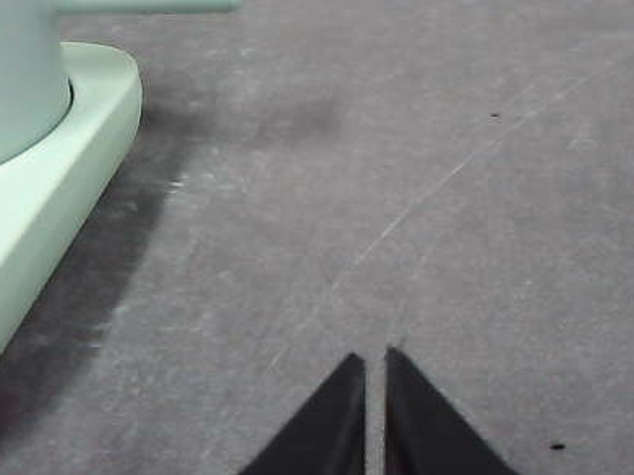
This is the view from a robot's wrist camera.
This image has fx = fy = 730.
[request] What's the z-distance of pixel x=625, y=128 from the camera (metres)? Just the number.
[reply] 0.420
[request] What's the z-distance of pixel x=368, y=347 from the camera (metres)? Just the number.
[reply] 0.288
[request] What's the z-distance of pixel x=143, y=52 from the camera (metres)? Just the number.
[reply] 0.531
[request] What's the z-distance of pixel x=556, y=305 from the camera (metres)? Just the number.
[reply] 0.302
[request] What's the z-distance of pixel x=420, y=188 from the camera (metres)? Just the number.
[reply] 0.378
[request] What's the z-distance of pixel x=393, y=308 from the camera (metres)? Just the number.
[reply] 0.305
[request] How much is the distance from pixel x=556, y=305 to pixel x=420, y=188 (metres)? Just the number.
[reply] 0.104
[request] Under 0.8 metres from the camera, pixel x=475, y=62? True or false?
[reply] True
